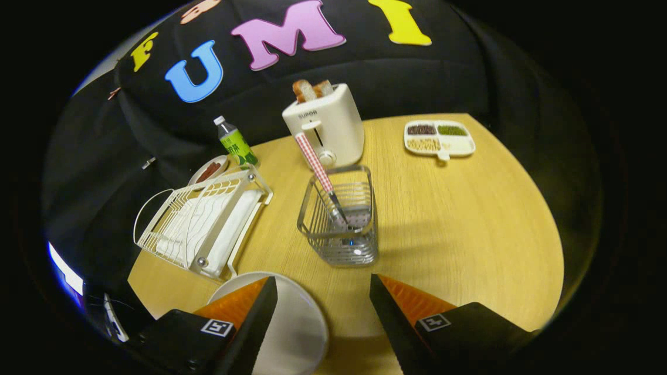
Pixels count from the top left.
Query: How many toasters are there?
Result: Just one
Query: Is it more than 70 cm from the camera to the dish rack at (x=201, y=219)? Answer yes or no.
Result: No.
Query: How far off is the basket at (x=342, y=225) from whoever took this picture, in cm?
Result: Around 25.0 cm.
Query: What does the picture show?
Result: A gripper is over a wooden table holding a toaster with bread, a wire basket, a white rack, a green-labelled bottle, a sectioned dish and a round plate, with colourful letters on a black cloth behind.
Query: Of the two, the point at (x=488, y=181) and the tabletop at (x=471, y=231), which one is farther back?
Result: The point at (x=488, y=181) is the farther one.
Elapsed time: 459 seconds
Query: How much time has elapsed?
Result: 459 seconds
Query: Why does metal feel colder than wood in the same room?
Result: Metal conducts heat away from your hand faster than wood does.
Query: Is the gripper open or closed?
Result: The gripper is open.
